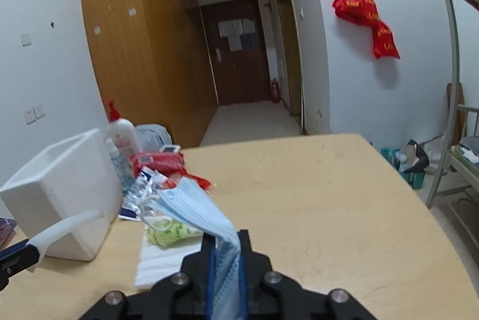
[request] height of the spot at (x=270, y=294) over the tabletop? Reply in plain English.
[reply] It's 15.2 centimetres up.
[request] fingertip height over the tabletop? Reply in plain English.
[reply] I'd estimate 12.9 centimetres.
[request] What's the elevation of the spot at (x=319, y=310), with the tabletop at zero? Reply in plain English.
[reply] It's 15.2 centimetres up.
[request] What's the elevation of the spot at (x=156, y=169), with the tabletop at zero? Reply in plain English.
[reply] Its height is 4.0 centimetres.
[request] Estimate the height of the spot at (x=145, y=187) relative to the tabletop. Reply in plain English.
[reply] Its height is 2.7 centimetres.
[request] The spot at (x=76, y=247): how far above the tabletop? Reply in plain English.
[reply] It's 3.4 centimetres up.
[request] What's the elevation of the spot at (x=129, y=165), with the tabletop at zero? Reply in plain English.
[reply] Its height is 5.6 centimetres.
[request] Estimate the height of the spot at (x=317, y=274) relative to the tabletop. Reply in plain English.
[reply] Its height is 0.0 centimetres.
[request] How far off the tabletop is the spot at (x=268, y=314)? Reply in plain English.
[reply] Its height is 15.4 centimetres.
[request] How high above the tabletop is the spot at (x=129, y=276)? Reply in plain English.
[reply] Its height is 0.0 centimetres.
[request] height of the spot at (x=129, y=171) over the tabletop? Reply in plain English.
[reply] Its height is 4.4 centimetres.
